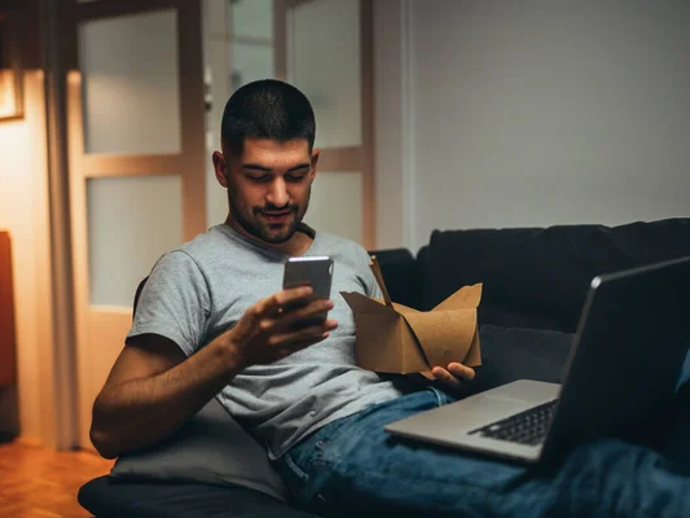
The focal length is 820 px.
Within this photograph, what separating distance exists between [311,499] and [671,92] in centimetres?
138

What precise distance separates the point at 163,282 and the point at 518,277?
83 cm

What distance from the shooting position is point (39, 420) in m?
3.40

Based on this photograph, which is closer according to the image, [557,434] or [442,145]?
[557,434]

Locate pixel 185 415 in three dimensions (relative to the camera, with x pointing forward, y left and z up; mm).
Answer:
(1254, 245, -240)

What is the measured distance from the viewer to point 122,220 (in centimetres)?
324

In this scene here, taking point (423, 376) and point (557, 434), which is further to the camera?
point (423, 376)

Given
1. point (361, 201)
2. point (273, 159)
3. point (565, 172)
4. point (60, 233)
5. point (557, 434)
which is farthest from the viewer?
point (60, 233)

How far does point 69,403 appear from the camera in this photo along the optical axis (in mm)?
3345

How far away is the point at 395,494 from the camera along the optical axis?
112 centimetres

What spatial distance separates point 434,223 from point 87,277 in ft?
5.01

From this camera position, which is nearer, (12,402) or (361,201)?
(361,201)

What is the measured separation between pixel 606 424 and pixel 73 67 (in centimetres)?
275

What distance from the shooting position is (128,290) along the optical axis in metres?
3.25

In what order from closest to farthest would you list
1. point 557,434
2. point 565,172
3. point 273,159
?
point 557,434
point 273,159
point 565,172

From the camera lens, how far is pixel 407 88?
2532 millimetres

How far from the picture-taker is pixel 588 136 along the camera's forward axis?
2.16m

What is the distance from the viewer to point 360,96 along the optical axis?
8.76 ft

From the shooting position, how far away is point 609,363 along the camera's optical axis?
102 cm

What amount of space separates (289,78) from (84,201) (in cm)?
101

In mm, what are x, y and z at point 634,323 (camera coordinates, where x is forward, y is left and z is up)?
(1040, -366, -81)

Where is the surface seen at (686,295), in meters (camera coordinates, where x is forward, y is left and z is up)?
(1.17, -0.49, -0.05)

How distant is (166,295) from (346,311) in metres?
0.38
